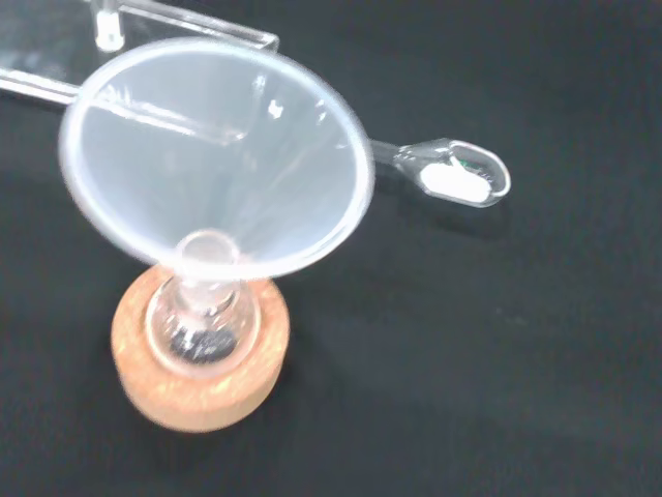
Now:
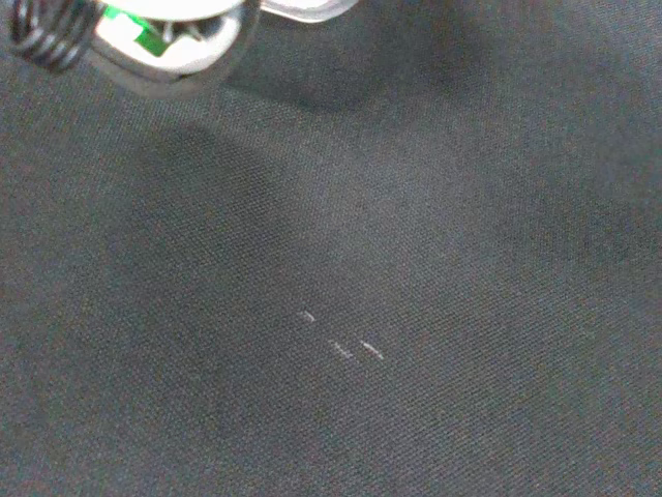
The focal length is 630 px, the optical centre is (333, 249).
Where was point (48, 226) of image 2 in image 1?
[410, 277]
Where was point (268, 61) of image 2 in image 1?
[470, 219]
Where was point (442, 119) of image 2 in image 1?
[538, 239]
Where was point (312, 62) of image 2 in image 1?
[486, 219]
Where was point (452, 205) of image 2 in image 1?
[546, 271]
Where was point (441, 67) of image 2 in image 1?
[534, 219]
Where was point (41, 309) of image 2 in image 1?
[414, 303]
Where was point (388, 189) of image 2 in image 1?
[521, 265]
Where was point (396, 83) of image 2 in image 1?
[518, 226]
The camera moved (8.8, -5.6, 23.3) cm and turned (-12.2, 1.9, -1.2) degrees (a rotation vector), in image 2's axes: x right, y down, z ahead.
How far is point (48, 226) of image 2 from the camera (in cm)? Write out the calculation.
Match in image 1: (410, 277)
Lens distortion: small
Corrected for the turn = (410, 277) rotated by (12.2, -1.9, 1.2) degrees = (390, 143)
Shift in x = 390 - 48 = 342 px
Pixels from centre = 390 - 333 = 57 px
Depth = (focal length * move right - pixels from centre * move ahead) / shift = (630 * 8.8 - 57 * 23.3) / 342 = (5544 - 1328.1) / 342 = 4215.9 / 342 = 12.3 cm
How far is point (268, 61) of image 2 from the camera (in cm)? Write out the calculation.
Match in image 1: (470, 219)
Lens distortion: small
Corrected for the turn = (470, 219) rotated by (12.2, -1.9, 1.2) degrees = (454, 85)
Shift in x = 454 - 268 = 186 px
Pixels from centre = 454 - 333 = 121 px
Depth = (focal length * move right - pixels from centre * move ahead) / shift = (630 * 8.8 - 121 * 23.3) / 186 = (5544 - 2819.3) / 186 = 2724.7 / 186 = 14.6 cm
